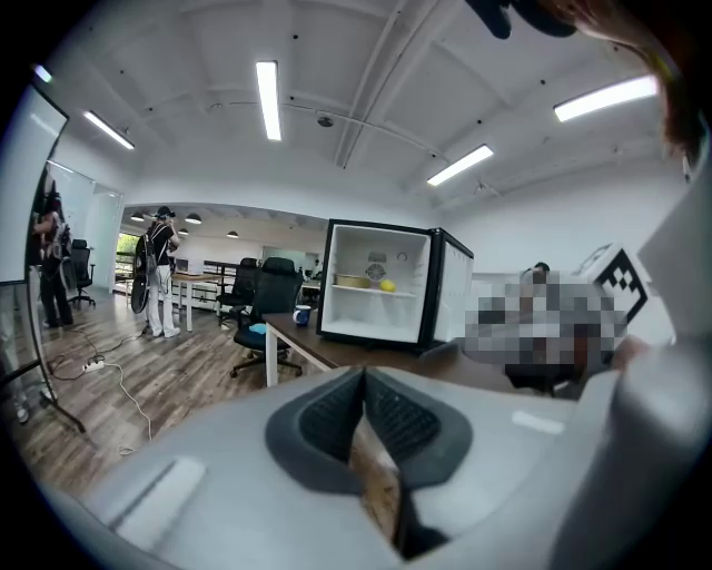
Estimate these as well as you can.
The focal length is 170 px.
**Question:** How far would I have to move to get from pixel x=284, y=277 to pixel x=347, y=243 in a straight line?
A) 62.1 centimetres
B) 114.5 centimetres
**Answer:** B) 114.5 centimetres

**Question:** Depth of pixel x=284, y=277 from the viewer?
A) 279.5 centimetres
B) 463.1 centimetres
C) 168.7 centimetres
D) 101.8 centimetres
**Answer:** C) 168.7 centimetres

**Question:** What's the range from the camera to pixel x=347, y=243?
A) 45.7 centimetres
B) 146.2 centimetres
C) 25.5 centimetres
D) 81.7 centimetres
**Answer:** D) 81.7 centimetres

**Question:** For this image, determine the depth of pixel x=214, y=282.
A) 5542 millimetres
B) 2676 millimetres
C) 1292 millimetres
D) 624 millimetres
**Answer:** B) 2676 millimetres

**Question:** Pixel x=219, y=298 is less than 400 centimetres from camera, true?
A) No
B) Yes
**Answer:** B) Yes

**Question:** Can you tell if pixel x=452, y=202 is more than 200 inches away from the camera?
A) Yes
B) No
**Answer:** B) No

